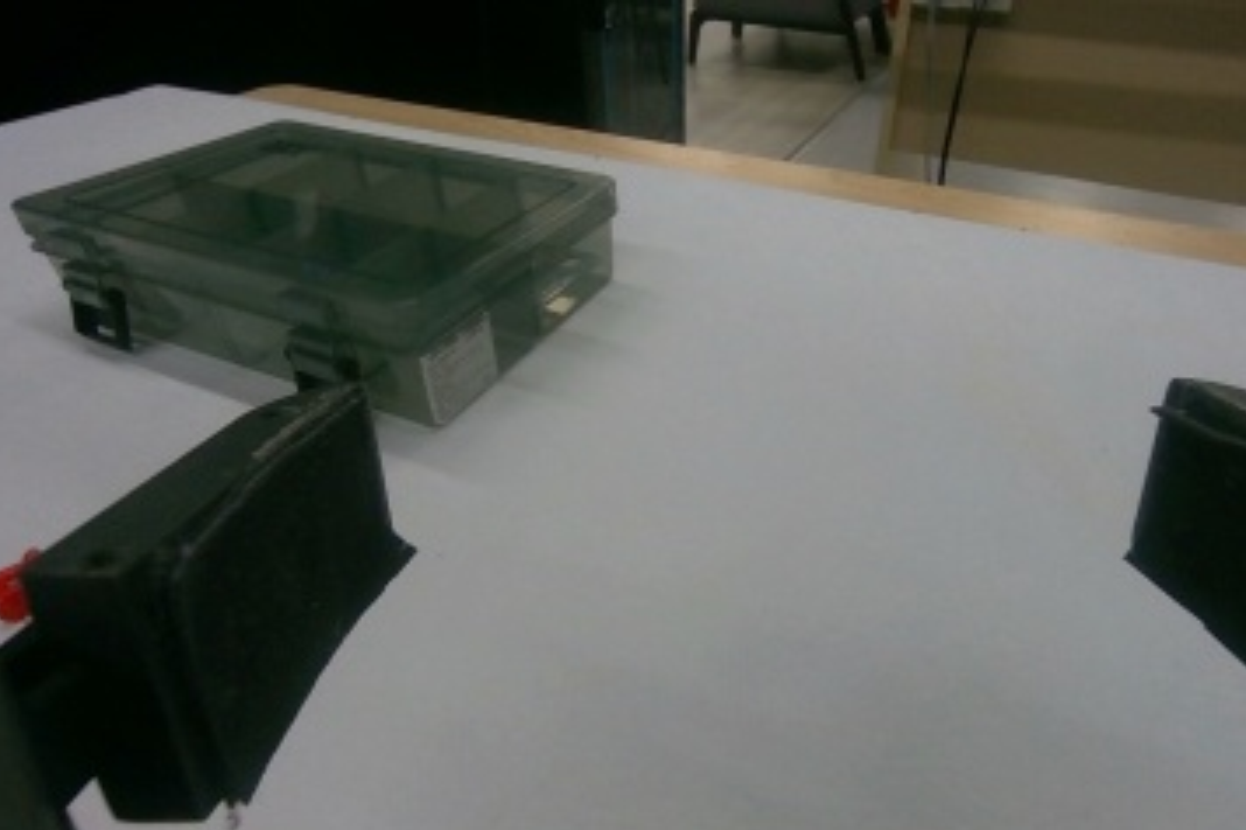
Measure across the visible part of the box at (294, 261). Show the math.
Physical size ≈ 21.6 cm
Endpoints: (17, 214), (576, 310)
Size in the image = sqrt((576 - 17)^2 + (310 - 214)^2) = 567 px
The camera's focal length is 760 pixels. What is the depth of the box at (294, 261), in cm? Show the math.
Depth = focal length * physical size / size in the image = 760 * 21.6 / 567 = 29.0 cm
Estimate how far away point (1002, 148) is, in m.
1.474
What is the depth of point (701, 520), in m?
0.233
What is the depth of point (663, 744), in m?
0.176
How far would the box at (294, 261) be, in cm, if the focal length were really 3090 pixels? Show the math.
Depth = focal length * physical size / size in the image = 3090 * 21.6 / 567 = 117.7 cm
